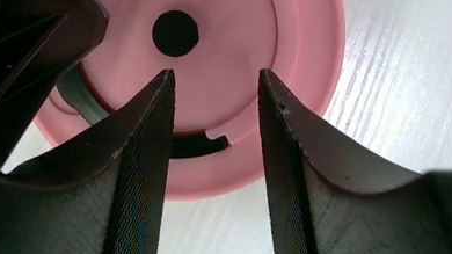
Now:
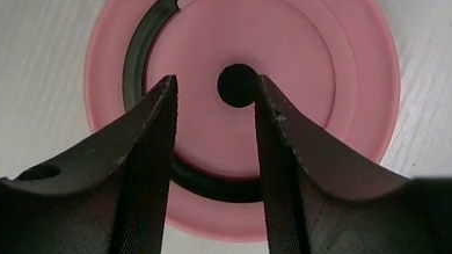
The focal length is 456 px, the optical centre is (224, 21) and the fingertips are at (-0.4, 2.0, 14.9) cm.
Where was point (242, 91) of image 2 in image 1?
[179, 39]
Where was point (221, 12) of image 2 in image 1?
out of view
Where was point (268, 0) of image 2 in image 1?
out of view
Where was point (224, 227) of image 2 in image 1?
[173, 185]
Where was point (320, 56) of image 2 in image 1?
[261, 4]
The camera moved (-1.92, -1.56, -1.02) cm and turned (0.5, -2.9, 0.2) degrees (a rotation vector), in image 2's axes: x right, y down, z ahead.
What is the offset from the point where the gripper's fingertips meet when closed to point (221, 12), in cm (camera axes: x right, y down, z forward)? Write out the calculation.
In image 1: out of view, so can't triangulate
Estimated depth ~ 17.5 cm
Right of the camera = (x - centre x) * depth / focal length = (221 - 224) * 17.5 / 456 = -0.1 cm
Down from the camera = (y - centre y) * depth / focal length = (12 - 21) * 17.5 / 456 = -0.3 cm
Offset = (right, down, depth) - fingertips = (-0.1, -0.3, 17.5) - (-0.4, 2.0, 14.9) = (0.3, -2.3, 2.6) cm
Between the fingers? no
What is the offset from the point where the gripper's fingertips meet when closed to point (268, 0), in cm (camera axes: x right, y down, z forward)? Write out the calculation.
In image 1: out of view, so can't triangulate
Estimated depth ~ 17.4 cm
Right of the camera = (x - centre x) * depth / focal length = (268 - 224) * 17.4 / 456 = 1.7 cm
Down from the camera = (y - centre y) * depth / focal length = (0 - 21) * 17.4 / 456 = -0.8 cm
Offset = (right, down, depth) - fingertips = (1.7, -0.8, 17.4) - (-0.4, 2.0, 14.9) = (2.1, -2.8, 2.5) cm
Between the fingers? no
